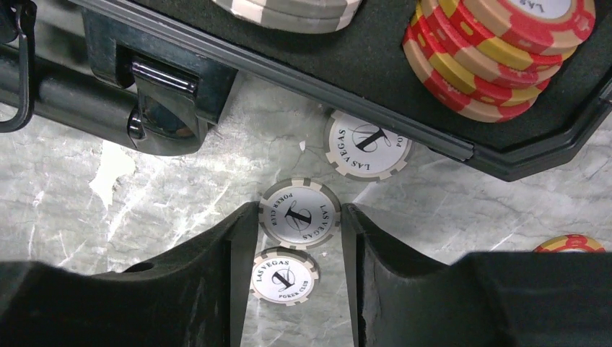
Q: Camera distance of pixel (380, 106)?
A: 7.7 cm
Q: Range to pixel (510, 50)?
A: 6.4 cm
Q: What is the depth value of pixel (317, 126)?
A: 13.3 cm
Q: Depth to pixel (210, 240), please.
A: 9.6 cm
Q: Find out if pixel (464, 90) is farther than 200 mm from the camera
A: No
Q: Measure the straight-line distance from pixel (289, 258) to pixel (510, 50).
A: 13.3 cm
